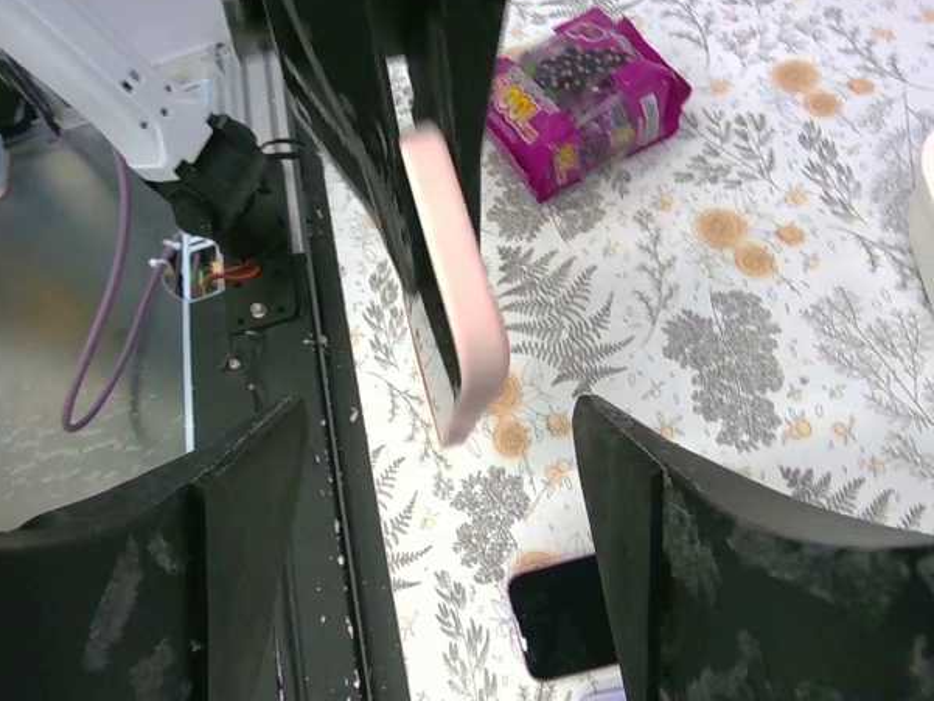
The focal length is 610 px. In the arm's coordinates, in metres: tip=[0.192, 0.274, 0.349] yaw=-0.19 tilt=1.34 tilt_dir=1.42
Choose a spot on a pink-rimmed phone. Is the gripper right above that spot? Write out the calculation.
Pink-rimmed phone: pixel (456, 320)
Where the gripper would land: (447, 434)
Gap right in the image ≈ 0.008 m
Gap up in the image ≈ 0.017 m
Image right, in the arm's axes = (cos(yaw), sin(yaw)) = (cos(-0.19), sin(-0.19)) = (0.982, -0.189)
Image up, in the arm's axes = (-sin(yaw), cos(yaw)) = (0.189, 0.982)
Move = gap right × image right + gap up × image up = 0.008 × (0.982, -0.189) + 0.017 × (0.189, 0.982) = (0.011, 0.015) m
Goal = tip + move = (0.192, 0.274) + (0.011, 0.015) = (0.203, 0.289) m
Length of the move = √(0.011² + 0.015²) = 0.019 m
Lined up (within 0.02 m)? 0.019 < 0.02, so yes
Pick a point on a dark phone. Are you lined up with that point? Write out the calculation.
Dark phone: pixel (558, 603)
Where the gripper would land: (447, 434)
Gap right in the image ≈ 0.023 m
Gap up in the image ≈ -0.028 m
Image right, in the arm's axes = (cos(yaw), sin(yaw)) = (cos(-0.19), sin(-0.19)) = (0.982, -0.189)
Image up, in the arm's axes = (-sin(yaw), cos(yaw)) = (0.189, 0.982)
Move = gap right × image right + gap up × image up = 0.023 × (0.982, -0.189) + (-0.028) × (0.189, 0.982) = (0.017, -0.032) m
Goal = tip + move = (0.192, 0.274) + (0.017, -0.032) = (0.209, 0.242) m
Length of the move = √(0.017² + (-0.032)²) = 0.036 m
Lined up (within 0.02 m)? 0.036 ≥ 0.02, so no
